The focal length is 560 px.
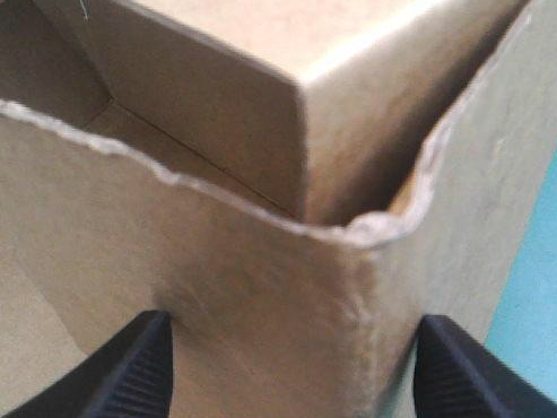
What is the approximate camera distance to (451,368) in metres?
0.099

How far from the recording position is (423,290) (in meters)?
0.106

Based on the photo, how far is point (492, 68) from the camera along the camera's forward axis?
0.315ft

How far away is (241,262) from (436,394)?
4.8 centimetres

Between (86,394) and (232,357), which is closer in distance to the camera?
(86,394)

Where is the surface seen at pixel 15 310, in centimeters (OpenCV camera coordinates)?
(-14.2, 5.5, 30.8)

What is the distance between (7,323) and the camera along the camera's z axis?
305 millimetres

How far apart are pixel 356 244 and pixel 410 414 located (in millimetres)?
98

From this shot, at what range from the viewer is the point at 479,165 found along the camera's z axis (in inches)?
4.35

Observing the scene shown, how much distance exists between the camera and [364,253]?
74 millimetres

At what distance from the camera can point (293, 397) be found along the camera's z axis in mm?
120

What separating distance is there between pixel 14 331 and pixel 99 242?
0.210 metres

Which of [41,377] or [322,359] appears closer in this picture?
[322,359]

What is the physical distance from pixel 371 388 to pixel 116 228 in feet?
0.191

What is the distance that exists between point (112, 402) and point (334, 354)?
3.6cm

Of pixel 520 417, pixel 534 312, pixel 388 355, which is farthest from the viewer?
pixel 534 312

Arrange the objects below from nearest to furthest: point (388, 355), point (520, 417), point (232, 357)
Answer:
point (520, 417)
point (388, 355)
point (232, 357)

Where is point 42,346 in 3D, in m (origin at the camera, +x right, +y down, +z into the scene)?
(-0.121, 0.071, 0.292)

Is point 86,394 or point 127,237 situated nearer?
point 86,394

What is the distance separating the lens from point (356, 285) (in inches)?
3.11

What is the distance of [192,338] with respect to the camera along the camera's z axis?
5.18 inches

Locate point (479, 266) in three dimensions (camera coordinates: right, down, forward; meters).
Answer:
(0.055, 0.016, 0.153)

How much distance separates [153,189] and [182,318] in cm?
4.5
